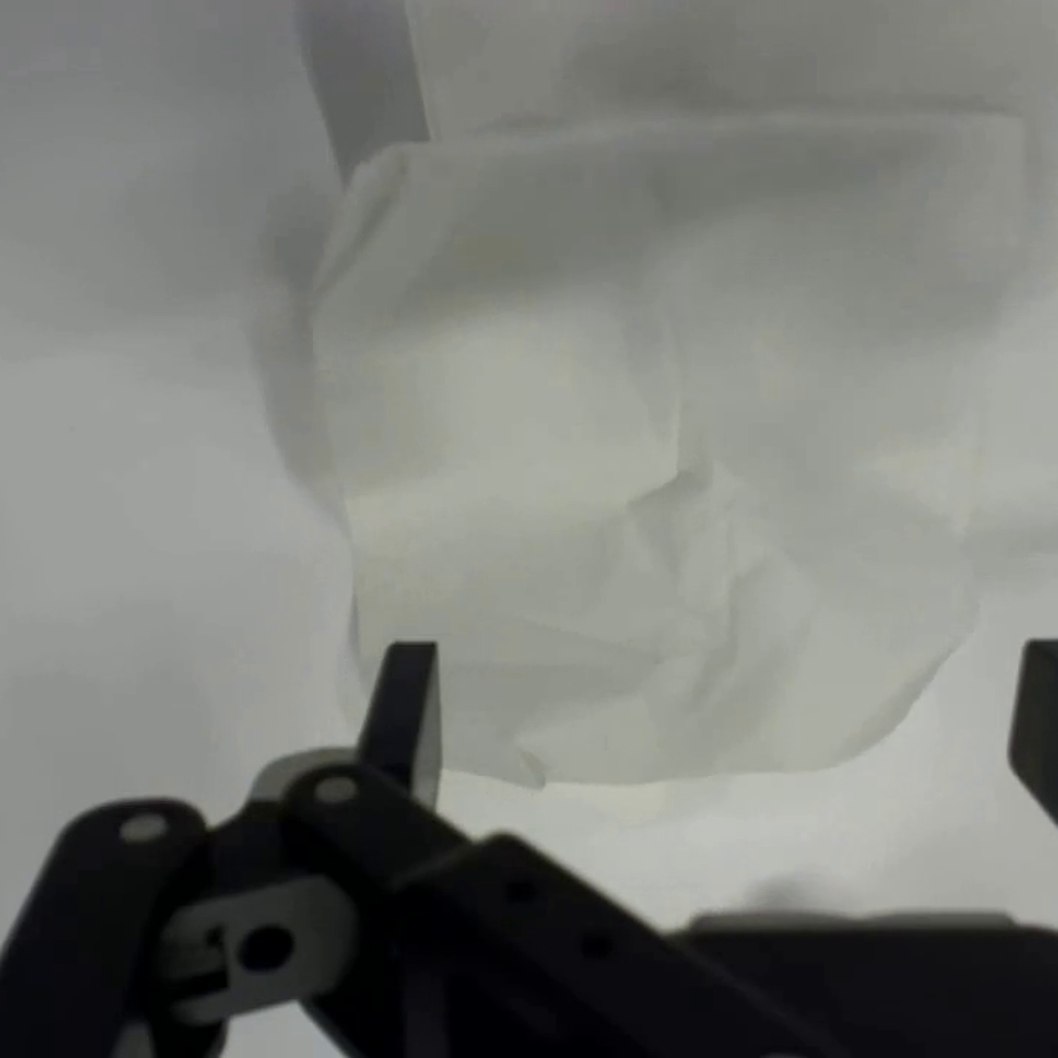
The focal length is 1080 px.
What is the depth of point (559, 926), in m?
0.086
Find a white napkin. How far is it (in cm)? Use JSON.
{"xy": [659, 313], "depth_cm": 18.8}
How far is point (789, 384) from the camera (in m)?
0.194
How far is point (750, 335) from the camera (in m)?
0.191
